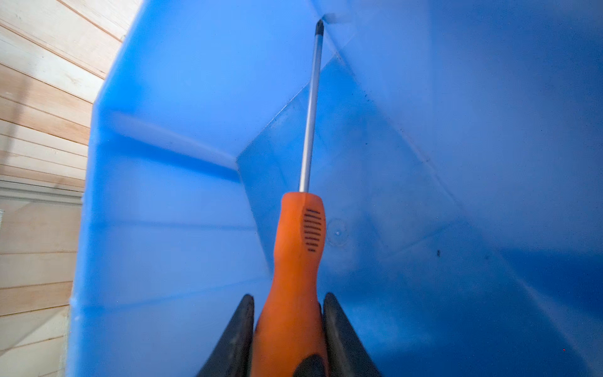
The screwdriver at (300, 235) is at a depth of 3.3 in.
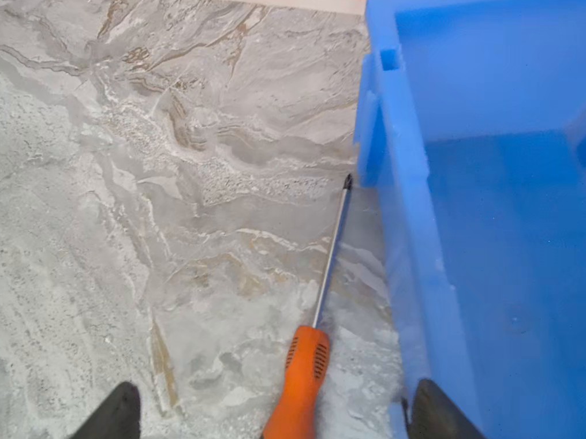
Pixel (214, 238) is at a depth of 10.2 in.
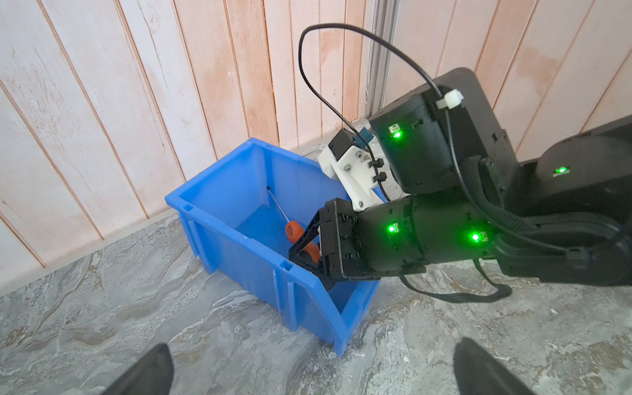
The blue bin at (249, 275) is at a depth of 13.0 in.
